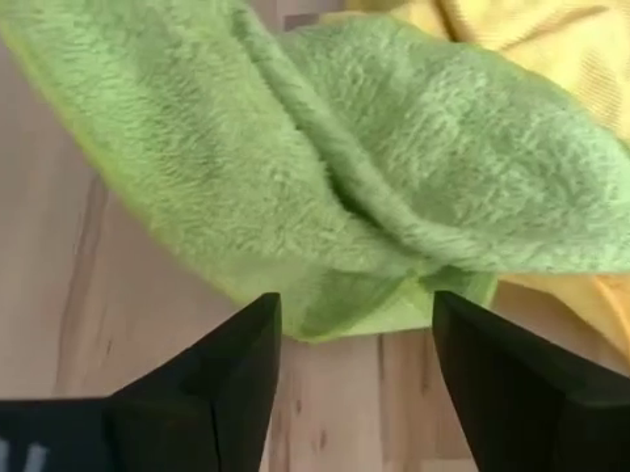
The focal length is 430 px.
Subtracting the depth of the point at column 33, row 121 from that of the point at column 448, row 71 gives -0.094 m.
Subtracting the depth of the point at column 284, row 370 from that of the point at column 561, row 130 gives -0.043 m.
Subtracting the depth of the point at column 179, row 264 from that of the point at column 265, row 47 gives -0.069 m.
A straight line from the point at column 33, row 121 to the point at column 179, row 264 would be 0.126 m long.
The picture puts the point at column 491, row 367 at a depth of 0.076 m.
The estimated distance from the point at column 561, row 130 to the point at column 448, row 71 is 0.040 m.
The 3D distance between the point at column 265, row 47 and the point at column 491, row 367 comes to 0.104 m.
